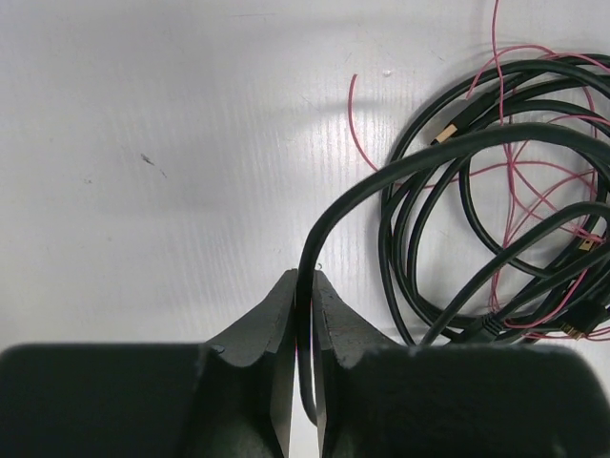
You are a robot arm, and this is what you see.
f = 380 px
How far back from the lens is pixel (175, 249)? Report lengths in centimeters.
The depth is 21.6 centimeters.

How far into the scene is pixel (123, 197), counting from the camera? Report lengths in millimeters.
The camera is 204 millimeters from pixel (123, 197).

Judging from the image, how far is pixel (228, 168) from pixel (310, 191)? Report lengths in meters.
Around 0.047 meters.

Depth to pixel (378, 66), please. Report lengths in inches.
Around 7.5 inches.

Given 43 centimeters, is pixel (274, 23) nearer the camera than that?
yes

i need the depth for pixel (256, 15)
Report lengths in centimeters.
I'd say 17.9 centimeters.

